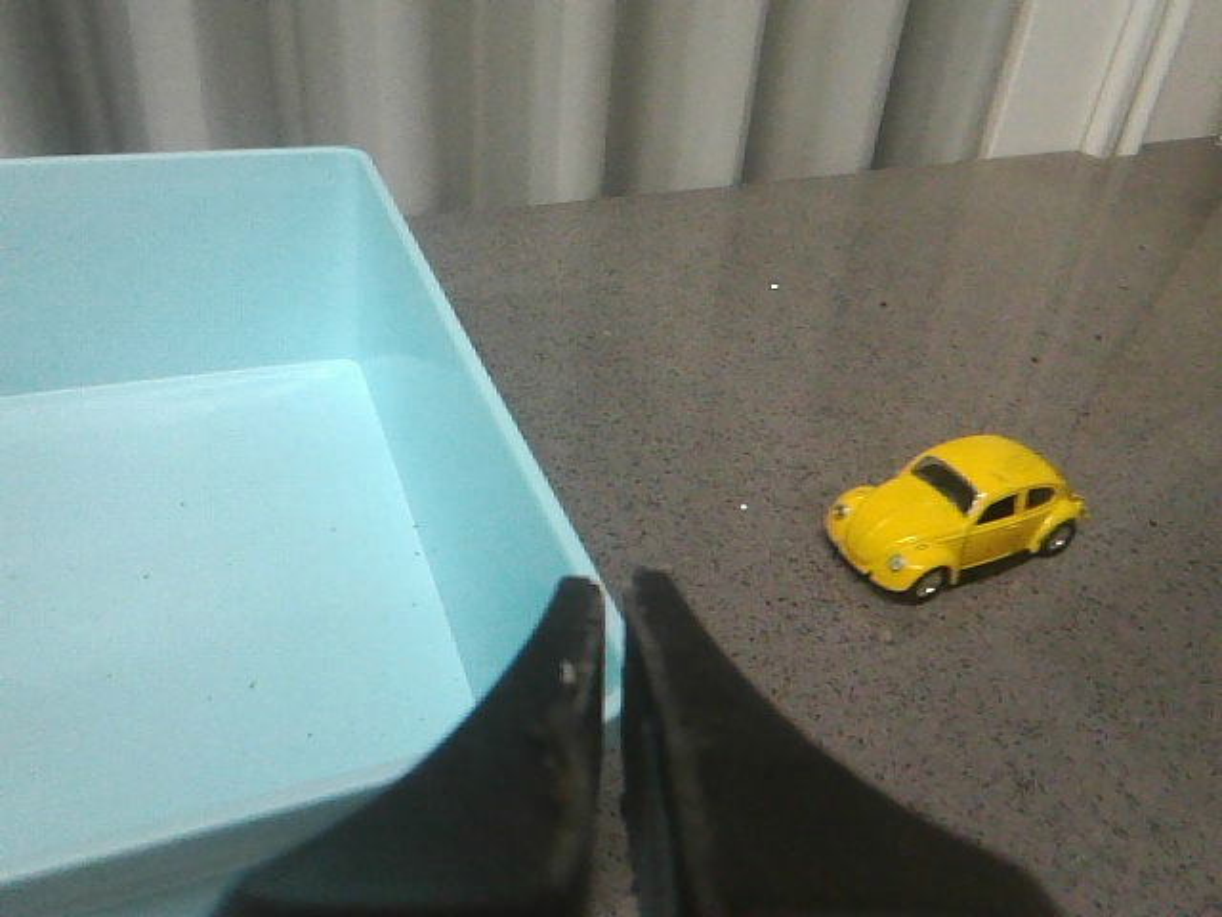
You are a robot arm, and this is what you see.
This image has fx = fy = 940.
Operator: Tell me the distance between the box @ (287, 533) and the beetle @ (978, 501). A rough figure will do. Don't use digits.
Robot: Two hundred fifty millimetres.
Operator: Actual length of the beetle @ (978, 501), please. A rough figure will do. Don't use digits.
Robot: Eighty-seven millimetres.
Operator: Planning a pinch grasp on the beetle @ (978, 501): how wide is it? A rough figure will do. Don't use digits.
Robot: Forty-six millimetres.
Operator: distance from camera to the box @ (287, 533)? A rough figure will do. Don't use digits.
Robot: Three hundred forty-two millimetres.
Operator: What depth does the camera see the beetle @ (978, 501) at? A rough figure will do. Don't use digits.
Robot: Three hundred forty-three millimetres.
